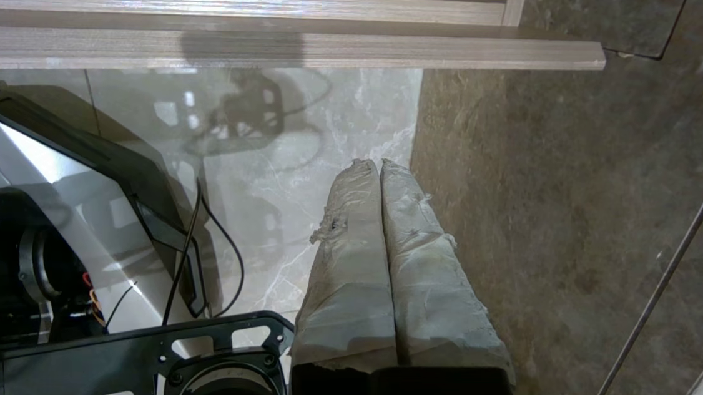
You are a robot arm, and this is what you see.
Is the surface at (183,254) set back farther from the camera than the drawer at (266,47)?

yes

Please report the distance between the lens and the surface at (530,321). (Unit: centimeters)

53.2cm

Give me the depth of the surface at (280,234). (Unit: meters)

0.838m

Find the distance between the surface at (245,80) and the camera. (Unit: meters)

0.650m

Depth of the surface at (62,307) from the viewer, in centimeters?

58.8cm

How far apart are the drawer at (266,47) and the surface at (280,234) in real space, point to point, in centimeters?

62.7cm

